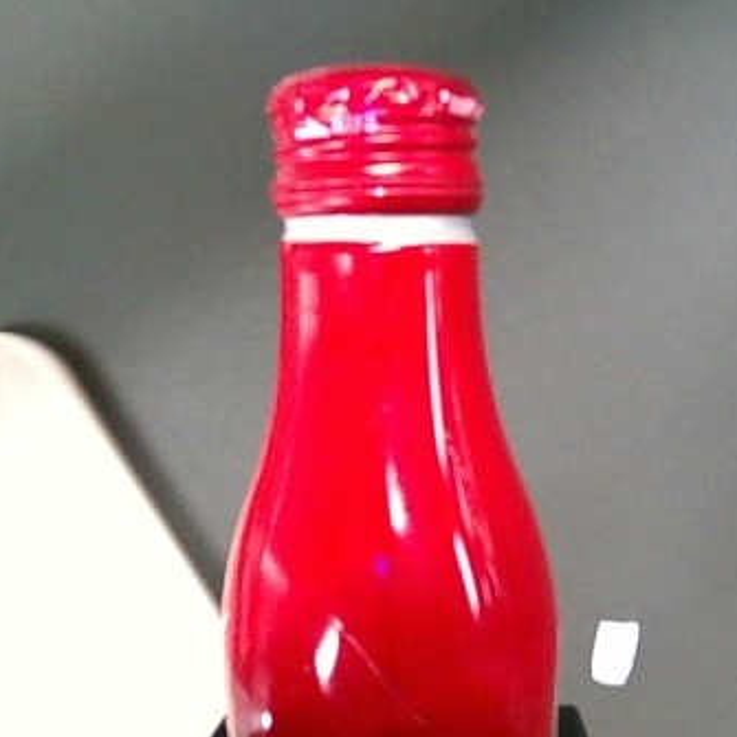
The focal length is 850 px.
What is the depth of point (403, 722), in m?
0.107
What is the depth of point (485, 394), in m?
0.112
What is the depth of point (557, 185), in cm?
34.9
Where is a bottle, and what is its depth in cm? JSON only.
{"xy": [388, 586], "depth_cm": 10.5}
